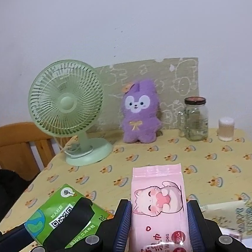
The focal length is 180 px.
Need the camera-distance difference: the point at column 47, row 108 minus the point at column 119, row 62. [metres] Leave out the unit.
-0.21
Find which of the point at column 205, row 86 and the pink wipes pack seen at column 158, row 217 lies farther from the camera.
point at column 205, row 86
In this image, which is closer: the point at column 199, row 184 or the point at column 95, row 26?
point at column 199, row 184
